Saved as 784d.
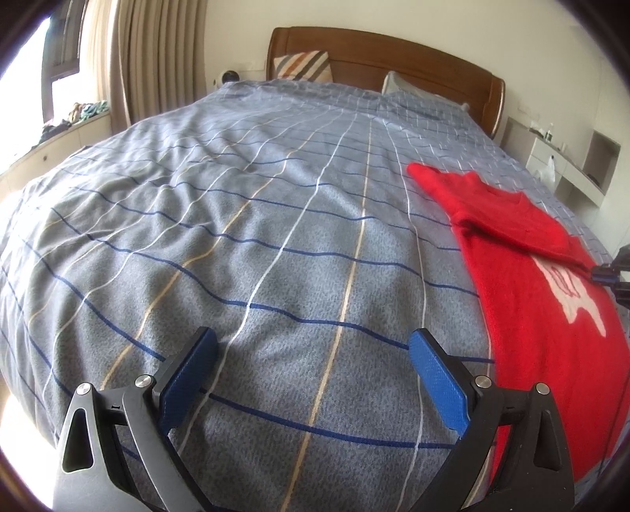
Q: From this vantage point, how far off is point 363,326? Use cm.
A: approx. 11.8 cm
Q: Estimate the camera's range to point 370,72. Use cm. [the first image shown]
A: approx. 125.6 cm
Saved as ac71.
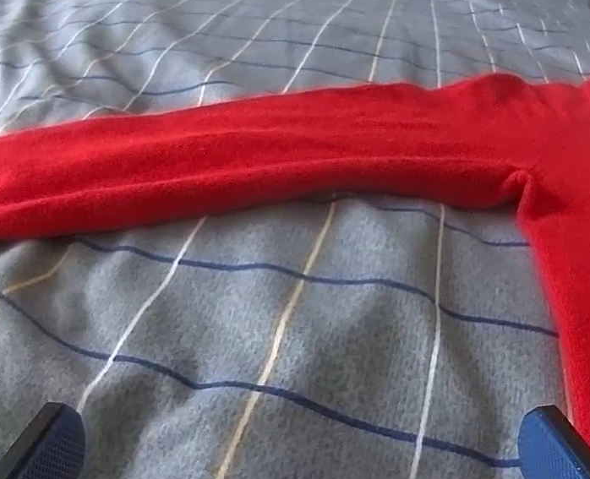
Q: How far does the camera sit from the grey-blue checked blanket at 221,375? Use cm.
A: approx. 15.0 cm
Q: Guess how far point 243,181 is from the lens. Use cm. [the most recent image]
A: approx. 20.9 cm
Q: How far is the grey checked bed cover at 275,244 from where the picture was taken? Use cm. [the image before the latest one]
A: approx. 16.3 cm
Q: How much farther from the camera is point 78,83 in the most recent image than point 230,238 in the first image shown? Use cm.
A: 15.6 cm
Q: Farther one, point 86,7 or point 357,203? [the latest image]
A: point 86,7
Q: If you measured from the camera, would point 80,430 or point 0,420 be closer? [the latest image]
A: point 80,430
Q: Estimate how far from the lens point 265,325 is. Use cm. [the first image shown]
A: approx. 11.3 cm
